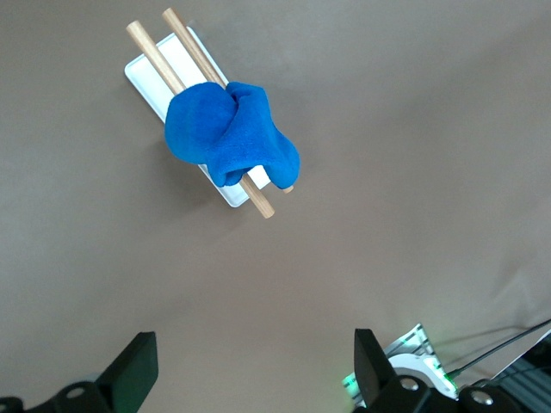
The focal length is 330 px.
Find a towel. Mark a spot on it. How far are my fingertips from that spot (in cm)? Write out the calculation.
Where the fingertips would meet: at (257, 336), depth ~ 16.4 cm
Towel: at (222, 129), depth ~ 30.3 cm
Ahead = object depth - fingertip depth = 30.3 - 16.4 = 13.9 cm
Right of the fingertips ~ -4.0 cm
Down from the fingertips ~ -13.6 cm
Straight-line distance = sqrt(ahead**2 + right**2 + down**2) = sqrt(13.9**2 + (-4.0)**2 + (-13.6)**2) = 19.9 cm
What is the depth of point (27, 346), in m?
0.468
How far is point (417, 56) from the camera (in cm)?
54.3
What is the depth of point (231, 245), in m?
0.522
